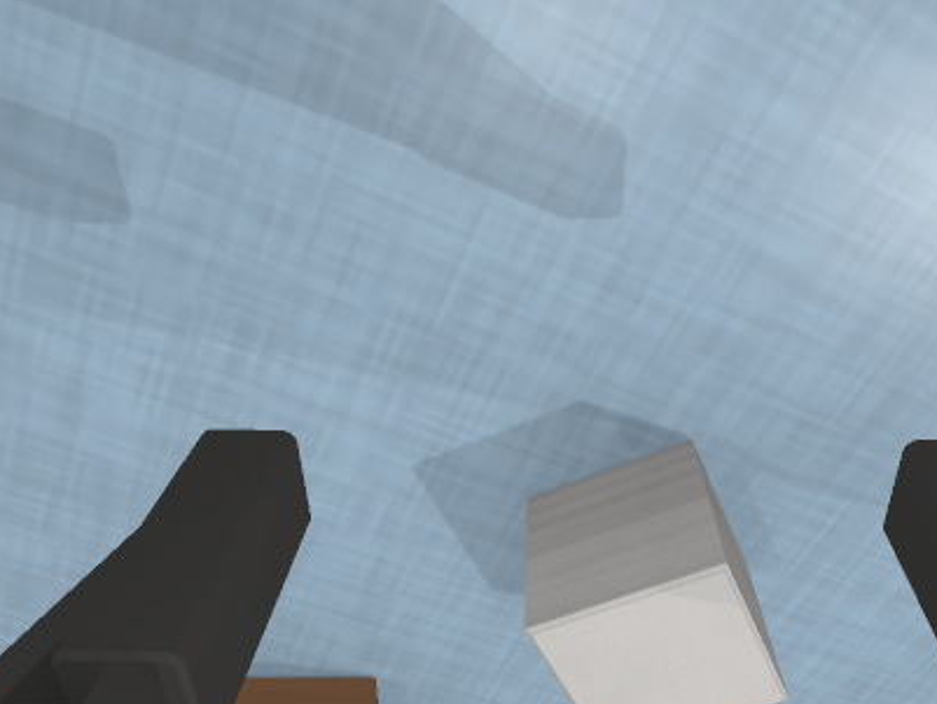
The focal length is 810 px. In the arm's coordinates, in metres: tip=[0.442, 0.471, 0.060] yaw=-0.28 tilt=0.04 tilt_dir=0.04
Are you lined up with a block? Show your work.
Block: at (646, 602)
Going straight down, the gripper lands at: (576, 276)
Offset right in the image ≈ 0.010 m
Offset up in the image ≈ -0.040 m
Image right, in the arm's axes = (cos(yaw), sin(yaw)) = (cos(-0.28), sin(-0.28)) = (0.961, -0.276)
Image up, in the arm's axes = (-sin(yaw), cos(yaw)) = (0.276, 0.961)
Move = offset right * image right + offset up * image up = 0.010 * (0.961, -0.276) + (-0.040) * (0.276, 0.961) = (-0.001, -0.041) m
Goal = tip + move = (0.442, 0.471) + (-0.001, -0.041) = (0.441, 0.430) m
Length of the move = sqrt((-0.001)^2 + (-0.041)^2) = 0.041 m
Lined up (within 0.02 m)? 0.041 >= 0.02, so no
